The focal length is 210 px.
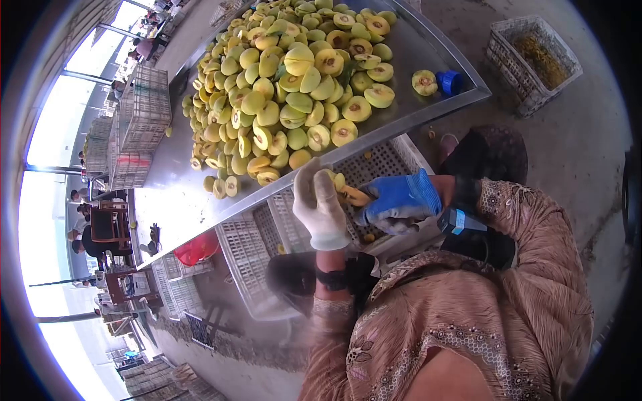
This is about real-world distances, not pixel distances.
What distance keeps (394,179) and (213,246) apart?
3.288 feet

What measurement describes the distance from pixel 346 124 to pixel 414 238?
1.726 feet

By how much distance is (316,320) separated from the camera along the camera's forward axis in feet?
1.044

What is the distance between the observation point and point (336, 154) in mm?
403

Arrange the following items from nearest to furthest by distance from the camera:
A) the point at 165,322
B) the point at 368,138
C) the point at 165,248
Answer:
the point at 368,138
the point at 165,248
the point at 165,322

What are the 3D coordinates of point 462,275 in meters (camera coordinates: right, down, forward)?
(0.190, 0.107, 0.224)

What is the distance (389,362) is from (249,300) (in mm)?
722

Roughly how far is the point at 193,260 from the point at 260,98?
0.915m

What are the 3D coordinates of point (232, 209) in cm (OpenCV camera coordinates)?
(-26.2, 3.2, 53.4)

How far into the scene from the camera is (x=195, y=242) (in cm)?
83.6

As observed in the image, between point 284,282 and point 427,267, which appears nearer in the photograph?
point 427,267

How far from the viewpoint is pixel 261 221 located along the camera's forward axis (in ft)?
3.332

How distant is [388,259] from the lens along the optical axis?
767 mm

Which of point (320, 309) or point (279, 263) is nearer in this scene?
point (320, 309)

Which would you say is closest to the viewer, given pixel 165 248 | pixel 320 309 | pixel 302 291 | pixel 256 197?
pixel 320 309

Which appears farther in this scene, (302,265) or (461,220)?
(302,265)

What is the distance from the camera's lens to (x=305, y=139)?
1.510ft

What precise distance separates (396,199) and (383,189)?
0.024m

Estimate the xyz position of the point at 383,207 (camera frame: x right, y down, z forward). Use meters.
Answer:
(0.074, 0.013, 0.259)

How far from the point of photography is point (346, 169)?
0.851m

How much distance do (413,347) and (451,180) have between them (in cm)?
21.9

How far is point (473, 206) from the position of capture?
8.81 inches

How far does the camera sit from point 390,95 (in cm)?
38.2
